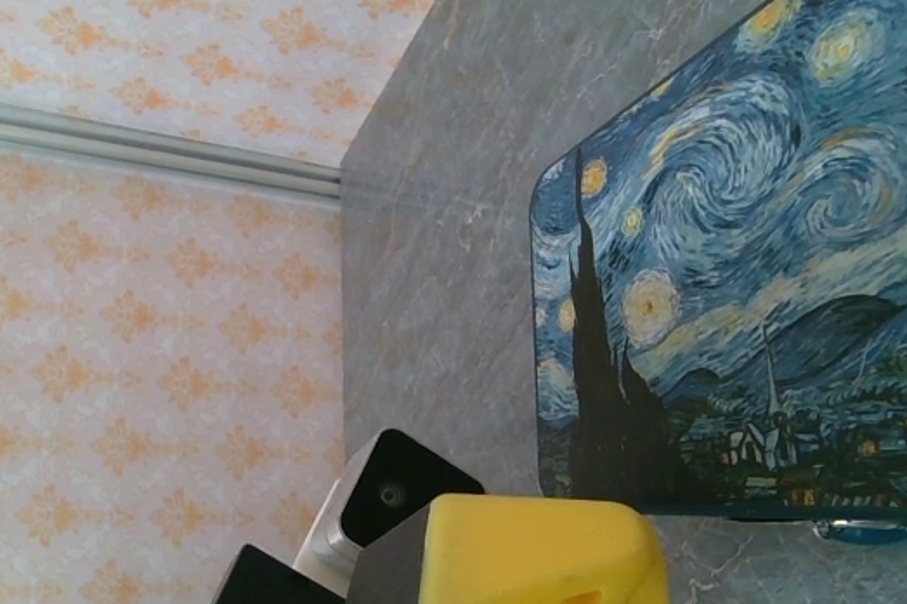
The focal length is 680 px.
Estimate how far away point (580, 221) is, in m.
0.23
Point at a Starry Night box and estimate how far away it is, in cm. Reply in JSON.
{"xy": [734, 238], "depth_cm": 17.4}
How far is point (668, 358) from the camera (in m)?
0.19
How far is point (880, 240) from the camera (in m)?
0.14
